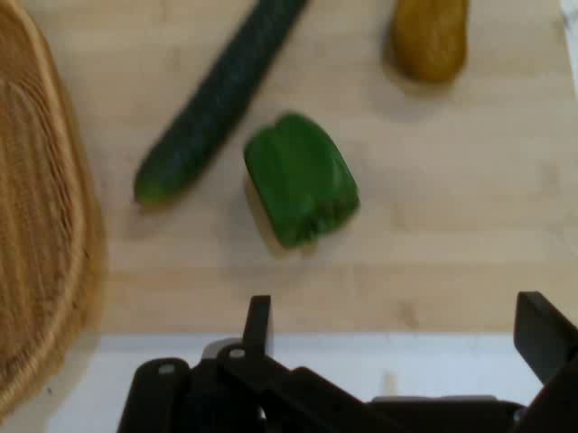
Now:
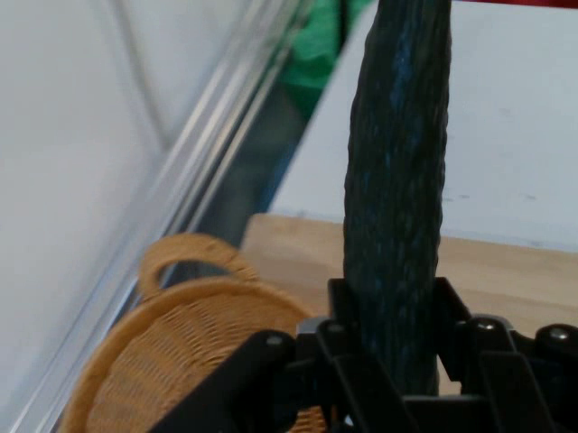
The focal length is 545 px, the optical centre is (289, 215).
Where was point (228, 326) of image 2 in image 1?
out of view
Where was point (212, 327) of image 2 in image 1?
out of view
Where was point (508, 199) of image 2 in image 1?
out of view
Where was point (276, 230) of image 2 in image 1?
out of view
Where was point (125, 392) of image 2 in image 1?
out of view
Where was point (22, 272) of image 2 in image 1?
out of view
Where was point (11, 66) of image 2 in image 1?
out of view
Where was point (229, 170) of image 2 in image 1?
out of view
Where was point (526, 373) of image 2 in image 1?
on the gripper
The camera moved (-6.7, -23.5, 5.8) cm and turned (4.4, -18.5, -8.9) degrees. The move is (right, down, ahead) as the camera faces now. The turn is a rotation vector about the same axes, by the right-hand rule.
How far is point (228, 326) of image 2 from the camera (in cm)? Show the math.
In image 1: out of view, so can't triangulate
Depth by eye ≈ 47.6 cm
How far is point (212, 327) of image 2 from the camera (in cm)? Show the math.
In image 1: out of view, so can't triangulate
Depth by eye ≈ 48.0 cm
